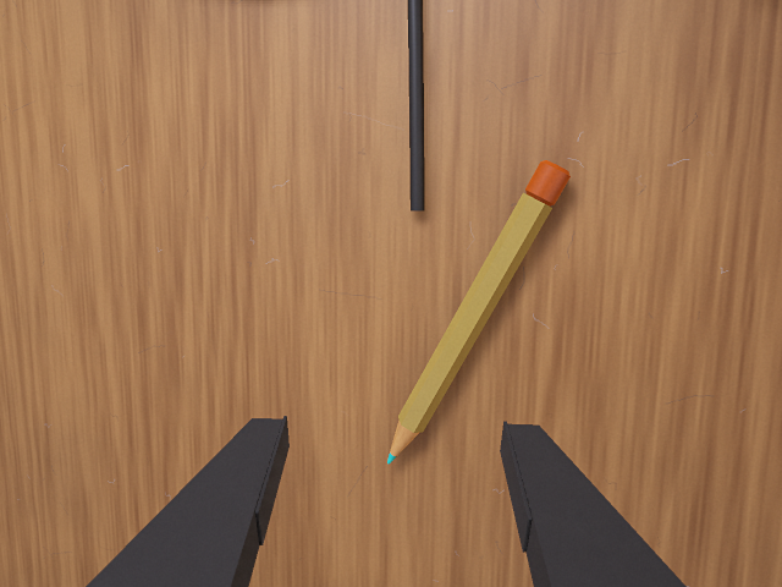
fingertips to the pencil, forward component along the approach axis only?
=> The pencil lies ahead of the gripper tips, along the gripper axis, by 0.057 metres.
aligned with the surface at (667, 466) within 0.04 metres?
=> no
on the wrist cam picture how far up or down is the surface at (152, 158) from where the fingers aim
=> The tool-frame vertical offset from the gripper line to the surface at (152, 158) comes out to 0.028 metres up.
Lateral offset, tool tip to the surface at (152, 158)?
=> The horizontal offset in the image from the tool tip to the surface at (152, 158) is 0.082 metres left.
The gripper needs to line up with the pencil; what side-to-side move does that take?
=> Lining my fingers up with the pencil takes a sideways move of 0.023 metres right.
